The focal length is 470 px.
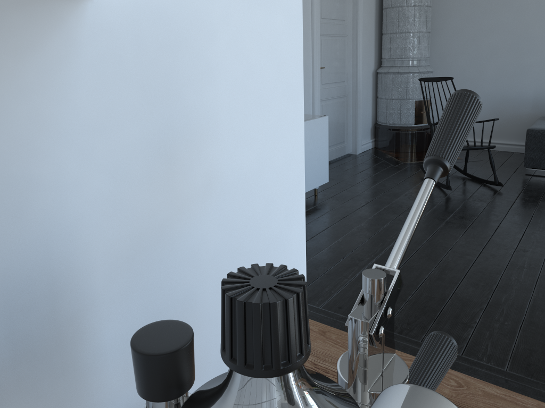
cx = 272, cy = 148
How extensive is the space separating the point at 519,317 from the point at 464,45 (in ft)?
14.7

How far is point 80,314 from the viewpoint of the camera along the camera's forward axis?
403mm

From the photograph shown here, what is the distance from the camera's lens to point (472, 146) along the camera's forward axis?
14.9 feet

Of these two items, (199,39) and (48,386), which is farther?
(199,39)

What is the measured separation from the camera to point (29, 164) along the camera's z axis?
1.17ft

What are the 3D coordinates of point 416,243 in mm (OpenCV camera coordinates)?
(973, 646, 3169)

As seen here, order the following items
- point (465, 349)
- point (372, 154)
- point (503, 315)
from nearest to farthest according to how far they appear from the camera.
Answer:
point (465, 349) < point (503, 315) < point (372, 154)

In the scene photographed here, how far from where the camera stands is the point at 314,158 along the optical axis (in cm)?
406

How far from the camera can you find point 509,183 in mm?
4532

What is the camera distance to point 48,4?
357mm

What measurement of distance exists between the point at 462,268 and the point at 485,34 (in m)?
4.02

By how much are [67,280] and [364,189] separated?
13.8 feet

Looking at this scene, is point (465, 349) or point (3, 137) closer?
point (3, 137)

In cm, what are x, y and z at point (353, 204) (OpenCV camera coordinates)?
(69, 48, 403)

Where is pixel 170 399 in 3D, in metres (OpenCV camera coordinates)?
(-0.04, 0.11, 0.20)

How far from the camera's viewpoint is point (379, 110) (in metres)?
6.21

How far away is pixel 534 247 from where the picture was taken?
3.05 m

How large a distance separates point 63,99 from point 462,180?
478cm

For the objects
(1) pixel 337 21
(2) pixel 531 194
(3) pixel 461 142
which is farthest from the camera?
(1) pixel 337 21

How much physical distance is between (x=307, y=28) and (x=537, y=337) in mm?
3508

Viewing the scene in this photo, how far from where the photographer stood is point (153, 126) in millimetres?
448

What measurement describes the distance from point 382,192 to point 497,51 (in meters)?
2.80
